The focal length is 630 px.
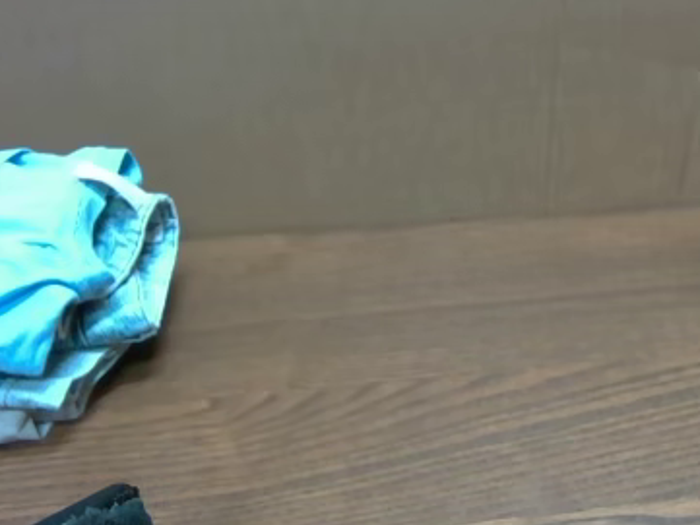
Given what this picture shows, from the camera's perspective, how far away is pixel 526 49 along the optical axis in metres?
0.557

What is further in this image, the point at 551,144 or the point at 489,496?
the point at 551,144

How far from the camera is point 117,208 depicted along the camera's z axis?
47.0 centimetres

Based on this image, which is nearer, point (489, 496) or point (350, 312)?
point (489, 496)

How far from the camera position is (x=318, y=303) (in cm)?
50.2

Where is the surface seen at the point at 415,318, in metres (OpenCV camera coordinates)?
(0.050, 0.042, 0.467)

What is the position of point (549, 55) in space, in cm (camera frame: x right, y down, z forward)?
(18.0, -18.8, 55.8)

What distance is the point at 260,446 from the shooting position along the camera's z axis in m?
0.361

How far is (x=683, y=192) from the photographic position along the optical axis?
61.3 cm

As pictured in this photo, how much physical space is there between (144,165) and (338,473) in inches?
15.17

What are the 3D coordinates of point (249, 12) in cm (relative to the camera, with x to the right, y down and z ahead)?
(-8.1, -20.7, 55.3)

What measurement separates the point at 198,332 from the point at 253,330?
0.128 ft

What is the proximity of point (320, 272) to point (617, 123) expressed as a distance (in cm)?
31.8

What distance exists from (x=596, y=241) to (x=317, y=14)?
31.6 cm

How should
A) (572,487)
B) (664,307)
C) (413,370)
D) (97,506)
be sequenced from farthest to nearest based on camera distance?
(664,307) → (413,370) → (572,487) → (97,506)

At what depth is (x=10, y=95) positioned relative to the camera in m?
0.592

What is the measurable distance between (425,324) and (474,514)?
0.180 metres

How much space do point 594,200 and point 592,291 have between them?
0.173 metres

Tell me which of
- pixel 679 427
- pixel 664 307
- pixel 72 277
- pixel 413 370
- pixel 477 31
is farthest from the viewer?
pixel 477 31

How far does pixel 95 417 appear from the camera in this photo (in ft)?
1.315

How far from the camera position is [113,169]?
48.8 centimetres

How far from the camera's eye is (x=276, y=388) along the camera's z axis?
0.408 metres

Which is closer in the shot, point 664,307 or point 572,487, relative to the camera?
point 572,487
